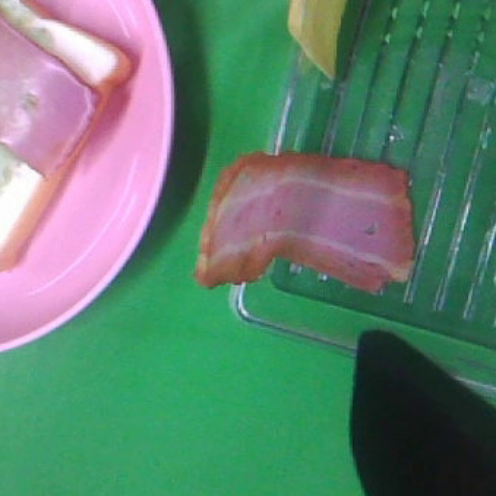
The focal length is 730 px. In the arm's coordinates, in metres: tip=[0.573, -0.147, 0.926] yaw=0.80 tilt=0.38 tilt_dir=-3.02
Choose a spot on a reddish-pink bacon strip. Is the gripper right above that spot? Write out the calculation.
Reddish-pink bacon strip: pixel (328, 214)
Where the gripper would land: (266, 243)
Gap right in the image ≈ 0.018 m
Gap up in the image ≈ 0.005 m
Image right, in the arm's axes = (cos(yaw), sin(yaw)) = (cos(0.80), sin(0.80)) = (0.697, 0.717)
Image up, in the arm's axes = (-sin(yaw), cos(yaw)) = (-0.717, 0.697)
Move = gap right * image right + gap up * image up = 0.018 * (0.697, 0.717) + 0.005 * (-0.717, 0.697) = (0.009, 0.016) m
Goal = tip + move = (0.573, -0.147) + (0.009, 0.016) = (0.582, -0.131) m
Length of the move = sqrt(0.009^2 + 0.016^2) = 0.018 m
Lined up (within 0.02 m)? 0.018 < 0.02, so yes
